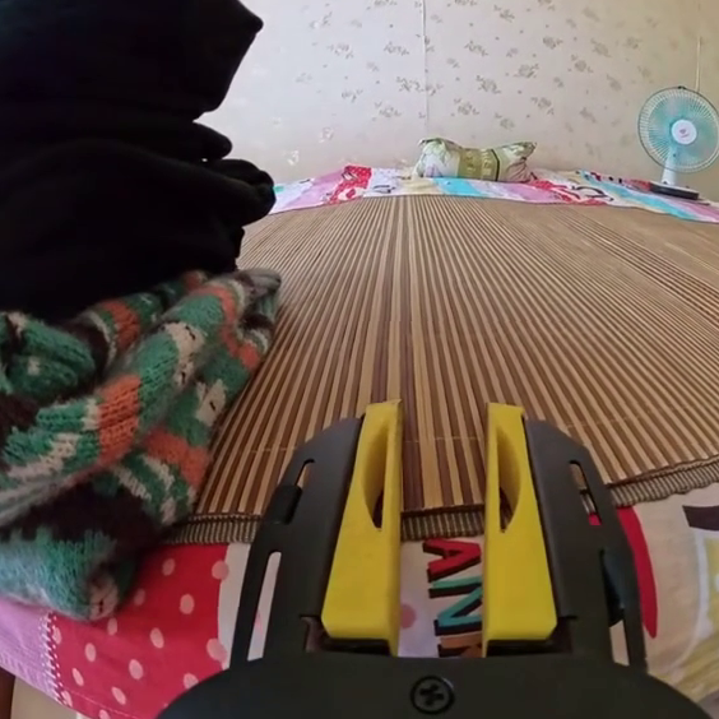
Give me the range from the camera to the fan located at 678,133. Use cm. 114.8 cm
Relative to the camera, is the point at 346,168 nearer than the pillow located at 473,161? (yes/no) no
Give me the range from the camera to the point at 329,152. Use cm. 188.1 cm
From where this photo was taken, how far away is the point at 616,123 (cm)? 148.8 cm
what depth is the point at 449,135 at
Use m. 1.747 m
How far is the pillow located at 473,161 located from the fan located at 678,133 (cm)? 110.1 cm
